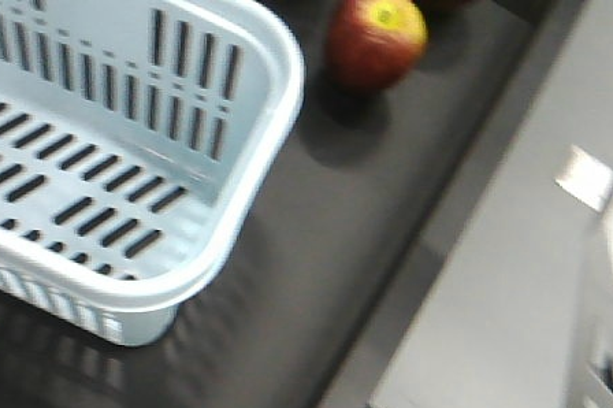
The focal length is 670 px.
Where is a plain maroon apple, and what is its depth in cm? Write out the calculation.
Position in the image: (378, 37)
Edges: (326, 47), (424, 47)
Apparent size = 424 - 326 = 98 px
True size ≈ 7.3 cm
Depth = focal length × true size / apparent size = 670 × 7.3 / 98 = 49.9 cm
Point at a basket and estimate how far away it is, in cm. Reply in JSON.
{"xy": [73, 151], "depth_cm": 49.7}
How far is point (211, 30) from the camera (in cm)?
39.4
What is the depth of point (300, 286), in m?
0.489
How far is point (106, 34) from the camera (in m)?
0.429
